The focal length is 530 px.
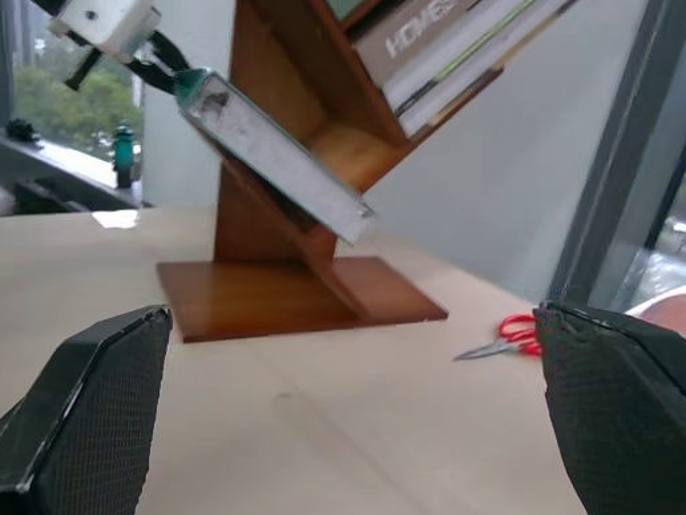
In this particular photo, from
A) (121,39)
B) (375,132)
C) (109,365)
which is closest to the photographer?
(109,365)

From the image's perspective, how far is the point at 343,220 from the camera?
0.46 meters

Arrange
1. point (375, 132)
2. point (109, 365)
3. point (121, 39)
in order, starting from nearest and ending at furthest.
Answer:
point (109, 365)
point (121, 39)
point (375, 132)

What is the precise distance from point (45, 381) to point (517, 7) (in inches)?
19.58

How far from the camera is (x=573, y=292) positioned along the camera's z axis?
0.79m

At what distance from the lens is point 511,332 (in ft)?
1.78

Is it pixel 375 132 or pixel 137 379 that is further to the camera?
pixel 375 132

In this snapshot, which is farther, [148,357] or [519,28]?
[519,28]

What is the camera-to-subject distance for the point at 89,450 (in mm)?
65

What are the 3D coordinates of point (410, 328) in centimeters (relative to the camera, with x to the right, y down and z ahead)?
(6.6, 7.1, 53.0)

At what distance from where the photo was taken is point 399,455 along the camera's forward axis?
1.112 feet

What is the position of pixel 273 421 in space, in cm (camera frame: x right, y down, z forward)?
(-4.8, 11.2, 35.6)

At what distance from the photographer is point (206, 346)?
0.42 meters

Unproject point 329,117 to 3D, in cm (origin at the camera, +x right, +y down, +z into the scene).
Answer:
(-1.6, -15.8, 59.6)

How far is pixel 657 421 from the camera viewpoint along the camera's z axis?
0.224 feet

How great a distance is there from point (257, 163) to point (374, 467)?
235mm

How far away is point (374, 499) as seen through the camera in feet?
0.99

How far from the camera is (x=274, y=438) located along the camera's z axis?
34.0 cm

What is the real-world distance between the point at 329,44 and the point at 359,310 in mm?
242

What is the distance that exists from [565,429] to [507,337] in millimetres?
464

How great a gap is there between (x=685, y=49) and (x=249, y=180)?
2.015 ft

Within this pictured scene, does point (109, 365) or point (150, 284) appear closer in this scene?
point (109, 365)

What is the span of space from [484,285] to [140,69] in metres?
0.50
